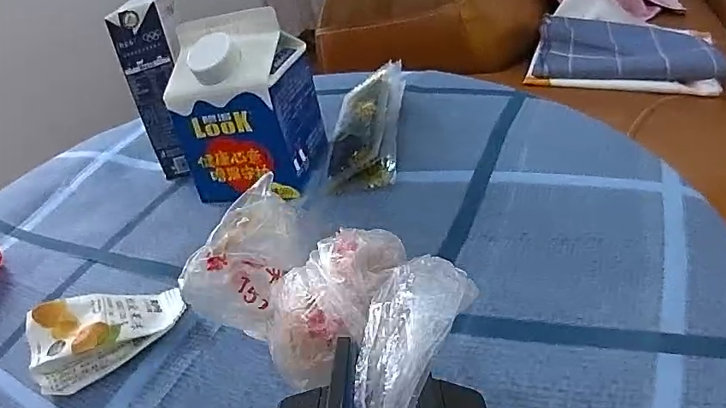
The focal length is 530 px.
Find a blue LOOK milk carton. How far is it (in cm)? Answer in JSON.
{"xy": [250, 119], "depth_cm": 29.7}
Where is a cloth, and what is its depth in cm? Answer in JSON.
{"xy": [592, 273], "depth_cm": 21.3}
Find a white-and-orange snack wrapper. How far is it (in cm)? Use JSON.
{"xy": [96, 337], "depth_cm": 21.8}
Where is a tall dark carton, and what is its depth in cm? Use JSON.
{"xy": [147, 76], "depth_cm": 32.9}
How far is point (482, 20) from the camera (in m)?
1.004
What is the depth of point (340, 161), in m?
0.327
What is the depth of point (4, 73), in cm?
123.8
